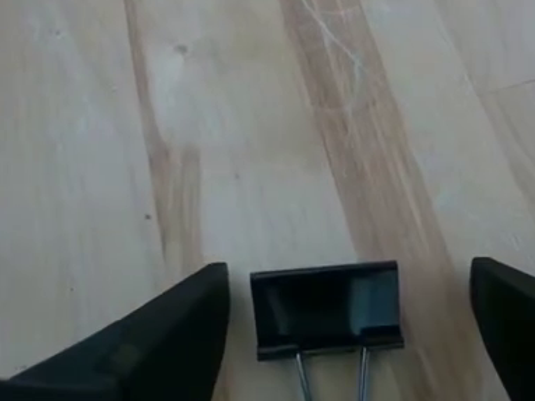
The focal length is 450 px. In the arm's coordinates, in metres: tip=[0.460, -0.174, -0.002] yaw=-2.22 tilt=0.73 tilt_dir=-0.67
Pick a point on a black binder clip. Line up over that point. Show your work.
Black binder clip: pixel (326, 308)
Where the gripper would land: (345, 274)
Offset right in the picture ≈ -0.005 m
Offset up in the picture ≈ -0.008 m
Picture right, in the arm's axes = (cos(yaw), sin(yaw)) = (cos(-2.22), sin(-2.22)) = (-0.605, -0.797)
Picture up, in the arm's axes = (-sin(yaw), cos(yaw)) = (0.797, -0.605)
Move = offset right × picture right + offset up × picture up = -0.005 × (-0.605, -0.797) + (-0.008) × (0.797, -0.605) = (-0.003, 0.009) m
Target = tip + move = (0.460, -0.174) + (-0.003, 0.009) = (0.457, -0.165) m
Distance to move = √((-0.003)² + 0.009²) = 0.009 m
Lined up to begin with (within 0.02 m)? 0.009 < 0.02, so yes
